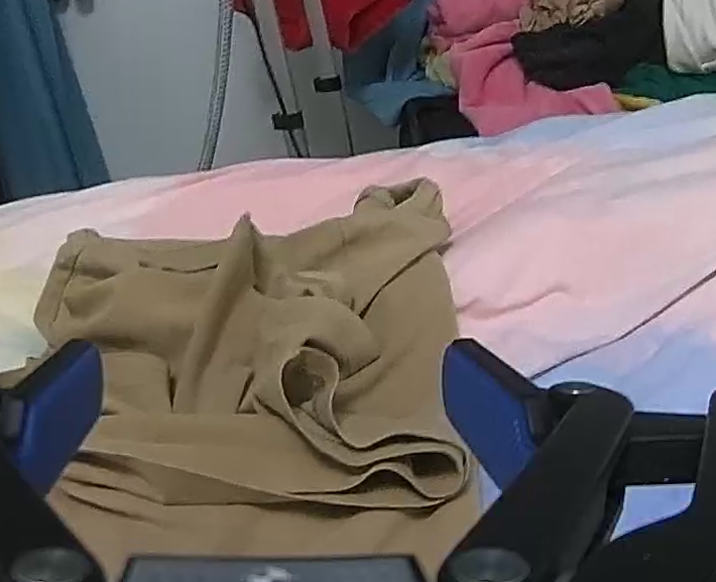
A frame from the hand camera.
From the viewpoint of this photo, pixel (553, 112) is 111.4 cm away.
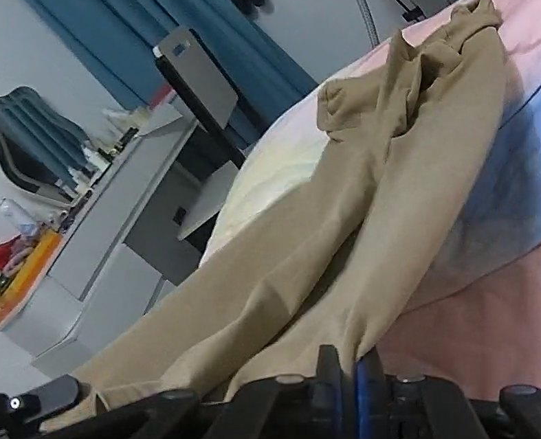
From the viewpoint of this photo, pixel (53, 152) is 177.9 cm away.
